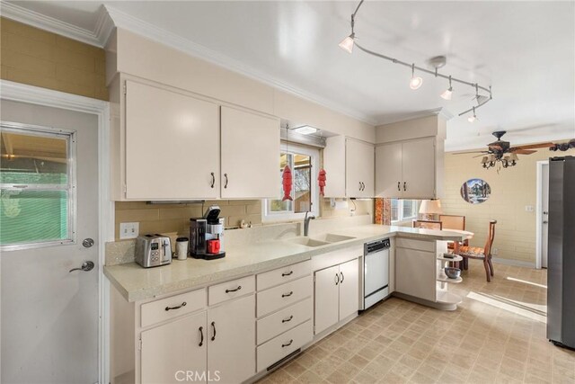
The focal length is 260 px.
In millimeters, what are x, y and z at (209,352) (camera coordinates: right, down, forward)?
(-499, 1027, 1670)

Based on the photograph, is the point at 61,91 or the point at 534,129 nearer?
the point at 61,91

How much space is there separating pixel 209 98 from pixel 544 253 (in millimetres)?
6503

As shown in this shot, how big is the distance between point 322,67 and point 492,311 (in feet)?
11.5

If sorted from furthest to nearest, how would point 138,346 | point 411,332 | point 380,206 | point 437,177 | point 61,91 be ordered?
point 380,206
point 437,177
point 411,332
point 61,91
point 138,346

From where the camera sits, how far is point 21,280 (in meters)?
1.60

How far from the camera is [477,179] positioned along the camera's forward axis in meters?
5.69

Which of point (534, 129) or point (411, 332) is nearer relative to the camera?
point (411, 332)

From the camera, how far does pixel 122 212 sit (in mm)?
1896

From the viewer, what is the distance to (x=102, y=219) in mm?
1828

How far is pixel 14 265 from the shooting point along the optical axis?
1.58 meters

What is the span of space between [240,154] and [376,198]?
2753 mm

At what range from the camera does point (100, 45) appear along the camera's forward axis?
5.99 ft

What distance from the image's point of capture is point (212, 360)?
168 cm

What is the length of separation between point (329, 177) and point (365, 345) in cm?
195

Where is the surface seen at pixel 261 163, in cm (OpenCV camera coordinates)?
(-23, -26, 238)

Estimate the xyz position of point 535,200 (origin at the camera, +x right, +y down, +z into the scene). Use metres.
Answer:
(4.77, 0.17, 5.01)

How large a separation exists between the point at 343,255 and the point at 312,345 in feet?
2.95

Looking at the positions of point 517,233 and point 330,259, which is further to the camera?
point 517,233

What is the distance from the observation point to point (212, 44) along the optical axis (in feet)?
6.28

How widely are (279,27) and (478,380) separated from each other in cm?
298

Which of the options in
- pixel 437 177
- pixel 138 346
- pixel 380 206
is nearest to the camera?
pixel 138 346

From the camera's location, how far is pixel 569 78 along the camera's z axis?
245cm
